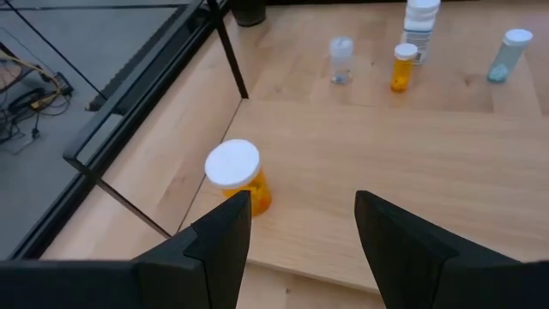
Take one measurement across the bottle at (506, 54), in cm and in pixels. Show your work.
Actual size ≈ 2.7 cm
Edge pixels: (499, 50), (517, 61)
Apparent size = √((517 - 499)² + (61 - 50)²) = 21 px
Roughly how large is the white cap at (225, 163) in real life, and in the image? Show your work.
Actual size ≈ 4.5 cm
Edge pixels: (205, 163), (259, 163)
Apparent size = 259 - 205 = 54 px
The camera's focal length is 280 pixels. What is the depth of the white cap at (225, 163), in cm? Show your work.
Distance from the camera = focal length · actual size / apparent size = 280 · 4.5 / 54 = 23.3 cm
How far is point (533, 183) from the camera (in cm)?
23.4
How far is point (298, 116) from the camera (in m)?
0.332
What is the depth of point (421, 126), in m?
0.291
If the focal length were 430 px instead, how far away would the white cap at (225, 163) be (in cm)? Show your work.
Distance from the camera = focal length · actual size / apparent size = 430 · 4.5 / 54 = 35.8 cm
